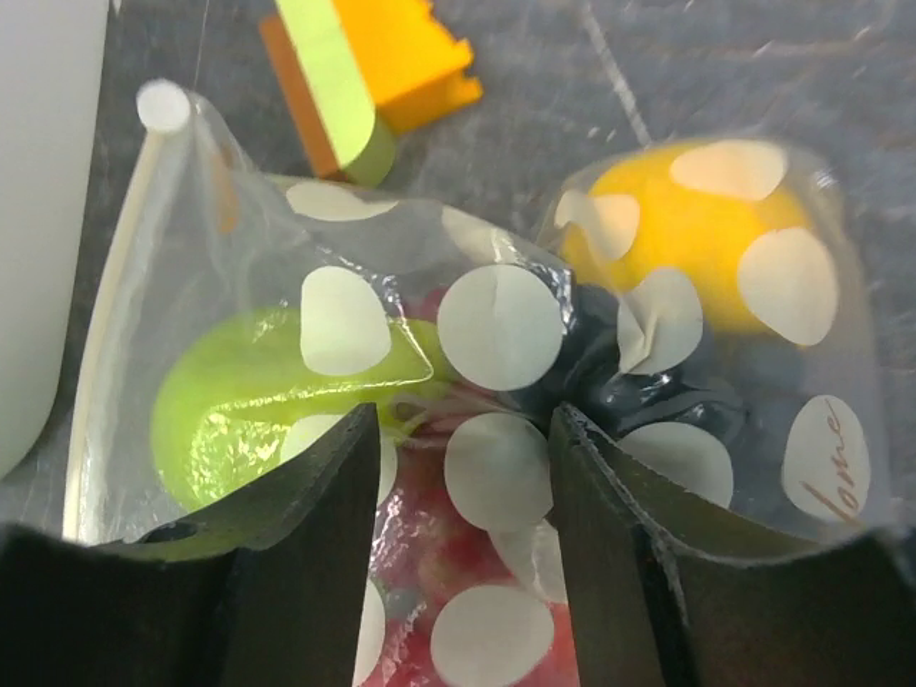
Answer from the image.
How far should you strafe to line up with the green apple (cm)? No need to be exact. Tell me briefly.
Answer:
Measured sideways from the fingers, the position of the green apple is 6 cm left.
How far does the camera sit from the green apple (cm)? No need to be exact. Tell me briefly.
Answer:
Relative to the camera, the green apple sits at a depth of 15 cm.
